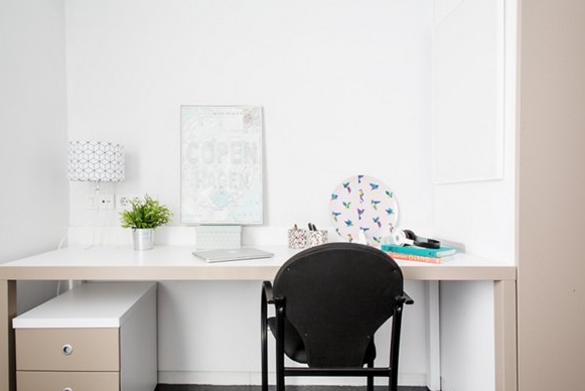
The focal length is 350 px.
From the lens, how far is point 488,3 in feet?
4.60

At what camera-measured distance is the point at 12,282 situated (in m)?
1.35

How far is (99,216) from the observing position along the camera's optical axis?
192 cm

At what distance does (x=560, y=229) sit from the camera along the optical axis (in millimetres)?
1264

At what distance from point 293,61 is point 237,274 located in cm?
121

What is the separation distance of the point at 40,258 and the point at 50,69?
0.97 meters

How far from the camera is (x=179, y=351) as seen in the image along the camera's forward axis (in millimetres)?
1928

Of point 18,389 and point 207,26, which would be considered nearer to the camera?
point 18,389

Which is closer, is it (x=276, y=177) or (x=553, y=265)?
(x=553, y=265)

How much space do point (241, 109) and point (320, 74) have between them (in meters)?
0.48

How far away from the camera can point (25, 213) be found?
1.61 m

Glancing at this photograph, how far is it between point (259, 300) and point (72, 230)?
3.54 feet

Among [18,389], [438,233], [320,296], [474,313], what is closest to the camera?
[320,296]

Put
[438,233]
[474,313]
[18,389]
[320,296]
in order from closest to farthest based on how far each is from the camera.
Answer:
[320,296] < [18,389] < [474,313] < [438,233]

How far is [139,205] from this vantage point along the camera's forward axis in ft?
5.92

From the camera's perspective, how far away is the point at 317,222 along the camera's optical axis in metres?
1.95

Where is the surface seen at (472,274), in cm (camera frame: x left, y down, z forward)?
(-67, 29, 132)

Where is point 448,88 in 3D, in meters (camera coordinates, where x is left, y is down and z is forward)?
(-0.76, -0.52, 1.74)

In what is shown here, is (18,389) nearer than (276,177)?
Yes

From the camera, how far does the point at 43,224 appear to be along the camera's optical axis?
68.1 inches

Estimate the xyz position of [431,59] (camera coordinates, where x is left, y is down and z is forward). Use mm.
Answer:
(-756, -737, 1936)

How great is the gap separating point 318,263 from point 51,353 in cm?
105

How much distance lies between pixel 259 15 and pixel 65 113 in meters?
1.17
